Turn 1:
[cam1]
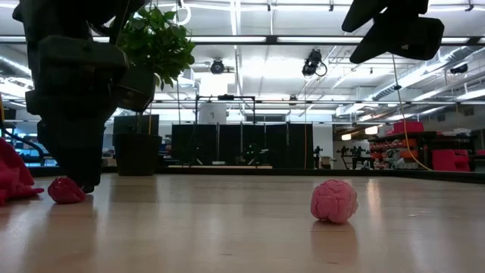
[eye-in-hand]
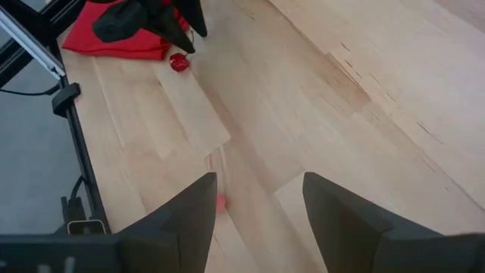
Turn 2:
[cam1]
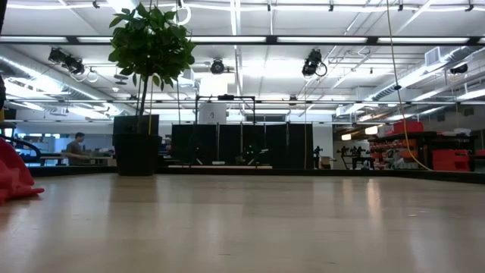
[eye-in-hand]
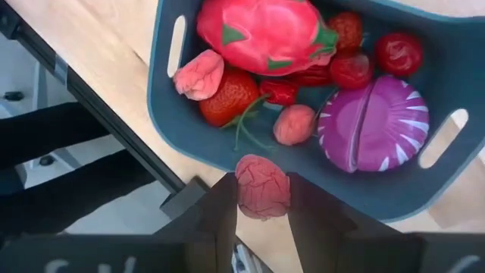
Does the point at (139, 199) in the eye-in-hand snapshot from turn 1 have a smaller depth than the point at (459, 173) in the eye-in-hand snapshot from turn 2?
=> no
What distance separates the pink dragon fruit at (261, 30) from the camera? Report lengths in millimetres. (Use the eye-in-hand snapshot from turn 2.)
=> ~118mm
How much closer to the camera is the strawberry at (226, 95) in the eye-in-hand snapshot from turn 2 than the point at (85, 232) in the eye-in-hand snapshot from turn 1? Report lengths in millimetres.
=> 130mm
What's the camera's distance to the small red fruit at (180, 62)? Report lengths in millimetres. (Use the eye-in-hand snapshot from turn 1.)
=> ~334mm
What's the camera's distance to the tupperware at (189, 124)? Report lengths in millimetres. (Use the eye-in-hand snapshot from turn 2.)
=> ~153mm
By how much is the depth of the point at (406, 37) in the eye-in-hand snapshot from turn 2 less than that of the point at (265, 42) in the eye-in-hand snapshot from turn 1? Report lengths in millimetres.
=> 183mm
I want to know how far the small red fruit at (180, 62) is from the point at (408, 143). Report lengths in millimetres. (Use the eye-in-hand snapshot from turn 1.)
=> ~281mm
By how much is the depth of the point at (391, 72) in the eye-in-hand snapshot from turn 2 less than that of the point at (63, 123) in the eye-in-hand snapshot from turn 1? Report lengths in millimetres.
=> 275mm
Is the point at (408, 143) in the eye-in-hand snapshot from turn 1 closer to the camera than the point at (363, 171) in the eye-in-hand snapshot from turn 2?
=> no
